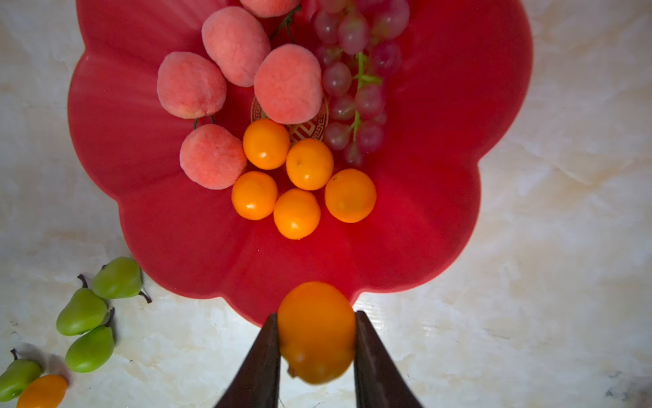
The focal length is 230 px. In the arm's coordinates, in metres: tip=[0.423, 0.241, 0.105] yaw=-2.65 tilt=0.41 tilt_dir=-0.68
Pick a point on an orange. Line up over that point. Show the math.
Orange: pixel (315, 315)
Spot straight below the gripper: (316, 325)
Gap right in the image ≈ 0.002 m
Gap up in the image ≈ 0.012 m
Image right, in the arm's axes = (cos(yaw), sin(yaw)) = (cos(-2.65), sin(-2.65)) = (-0.882, -0.472)
Image up, in the arm's axes = (-sin(yaw), cos(yaw)) = (0.472, -0.882)
Move = gap right · image right + gap up · image up = 0.002 · (-0.882, -0.472) + 0.012 · (0.472, -0.882) = (0.004, -0.012) m
Target = tip + move = (0.423, 0.241) + (0.004, -0.012) = (0.427, 0.229) m
Length of the move = √(0.004² + (-0.012)²) = 0.013 m
Lined up before moving (within 0.02 m)? 0.013 < 0.02, so yes
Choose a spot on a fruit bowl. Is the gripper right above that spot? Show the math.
Fruit bowl: pixel (207, 254)
Spot straight below the gripper: (316, 325)
Gap right in the image ≈ -0.086 m
Gap up in the image ≈ 0.006 m
Image right, in the arm's axes = (cos(yaw), sin(yaw)) = (cos(-2.65), sin(-2.65)) = (-0.882, -0.472)
Image up, in the arm's axes = (-sin(yaw), cos(yaw)) = (0.472, -0.882)
Move = gap right · image right + gap up · image up = -0.086 · (-0.882, -0.472) + 0.006 · (0.472, -0.882) = (0.079, 0.035) m
Target = tip + move = (0.423, 0.241) + (0.079, 0.035) = (0.502, 0.276) m
Length of the move = √(0.079² + 0.035²) = 0.086 m
Lined up (within 0.02 m)? 0.086 ≥ 0.02, so no
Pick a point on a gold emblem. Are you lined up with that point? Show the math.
Gold emblem: pixel (311, 129)
Spot straight below the gripper: (316, 325)
Gap right in the image ≈ -0.017 m
Gap up in the image ≈ 0.089 m
Image right, in the arm's axes = (cos(yaw), sin(yaw)) = (cos(-2.65), sin(-2.65)) = (-0.882, -0.472)
Image up, in the arm's axes = (-sin(yaw), cos(yaw)) = (0.472, -0.882)
Move = gap right · image right + gap up · image up = -0.017 · (-0.882, -0.472) + 0.089 · (0.472, -0.882) = (0.057, -0.070) m
Target = tip + move = (0.423, 0.241) + (0.057, -0.070) = (0.480, 0.171) m
Length of the move = √(0.057² + (-0.070)²) = 0.090 m
Lined up (within 0.02 m)? 0.090 ≥ 0.02, so no
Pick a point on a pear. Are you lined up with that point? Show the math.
Pear: pixel (82, 315)
Spot straight below the gripper: (316, 325)
Gap right in the image ≈ -0.218 m
Gap up in the image ≈ -0.057 m, after correcting for the viewing angle (in raw pixels, the point is above the landing spot)
Image right, in the arm's axes = (cos(yaw), sin(yaw)) = (cos(-2.65), sin(-2.65)) = (-0.882, -0.472)
Image up, in the arm's axes = (-sin(yaw), cos(yaw)) = (0.472, -0.882)
Move = gap right · image right + gap up · image up = -0.218 · (-0.882, -0.472) + (-0.057) · (0.472, -0.882) = (0.165, 0.153) m
Target = tip + move = (0.423, 0.241) + (0.165, 0.153) = (0.588, 0.394) m
Length of the move = √(0.165² + 0.153²) = 0.225 m
Lined up (within 0.02 m)? 0.225 ≥ 0.02, so no
